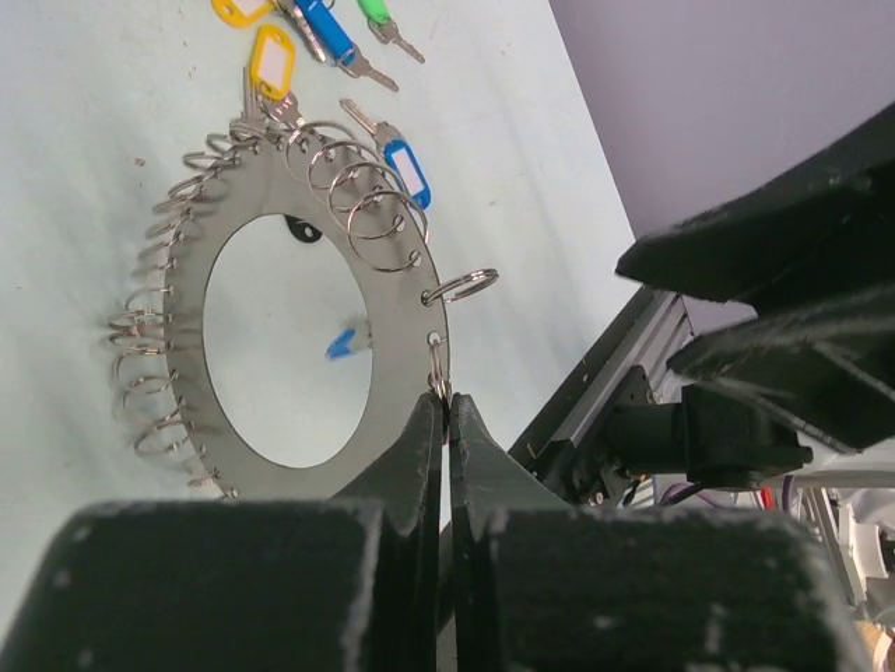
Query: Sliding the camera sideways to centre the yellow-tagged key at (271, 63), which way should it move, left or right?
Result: Left
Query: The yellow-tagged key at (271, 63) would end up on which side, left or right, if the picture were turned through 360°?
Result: Left
